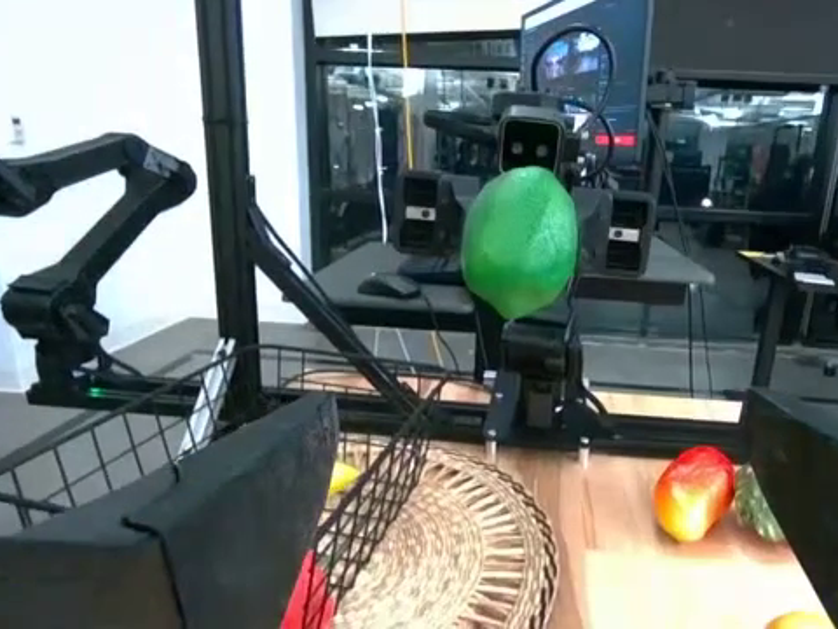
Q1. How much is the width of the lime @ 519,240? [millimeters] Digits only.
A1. 64

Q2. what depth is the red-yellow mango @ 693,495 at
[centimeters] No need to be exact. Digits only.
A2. 51

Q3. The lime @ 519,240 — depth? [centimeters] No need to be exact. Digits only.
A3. 29

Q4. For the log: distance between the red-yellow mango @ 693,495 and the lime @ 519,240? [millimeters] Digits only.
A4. 342

